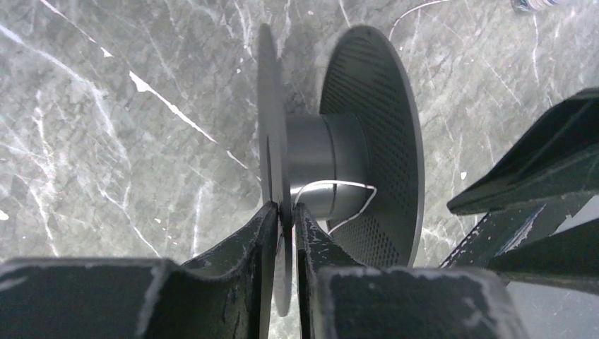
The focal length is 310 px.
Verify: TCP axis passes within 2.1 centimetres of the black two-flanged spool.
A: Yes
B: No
B
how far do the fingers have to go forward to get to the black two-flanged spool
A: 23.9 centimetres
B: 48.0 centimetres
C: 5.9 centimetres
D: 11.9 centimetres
C
